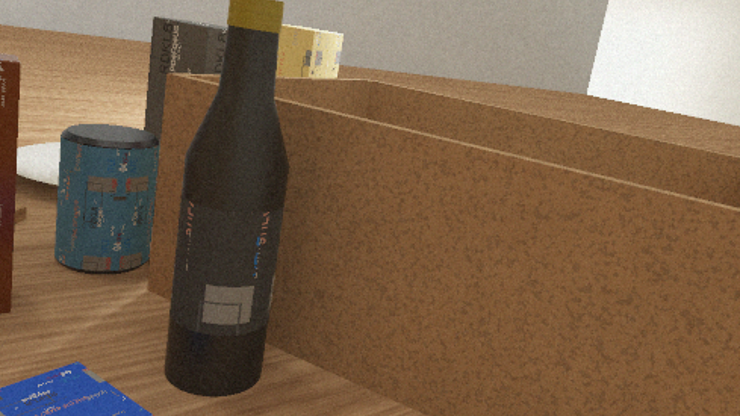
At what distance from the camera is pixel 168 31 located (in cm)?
59.8

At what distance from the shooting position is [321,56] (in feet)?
2.900

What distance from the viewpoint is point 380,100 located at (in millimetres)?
712

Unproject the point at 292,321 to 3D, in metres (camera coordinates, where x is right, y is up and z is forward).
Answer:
(-0.052, -0.077, 0.447)

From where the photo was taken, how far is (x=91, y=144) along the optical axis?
492 mm

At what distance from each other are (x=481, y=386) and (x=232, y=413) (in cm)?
14.5

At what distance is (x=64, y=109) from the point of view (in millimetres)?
1147

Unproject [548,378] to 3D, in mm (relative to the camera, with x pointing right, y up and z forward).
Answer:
(100, -95, 365)

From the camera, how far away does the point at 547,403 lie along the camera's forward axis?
36.7 cm

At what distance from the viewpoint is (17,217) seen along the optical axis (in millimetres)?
600

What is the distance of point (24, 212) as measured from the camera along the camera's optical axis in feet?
2.007

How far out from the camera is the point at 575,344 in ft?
1.161

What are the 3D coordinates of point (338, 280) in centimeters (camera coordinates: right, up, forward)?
(-2.0, -4.6, 42.3)
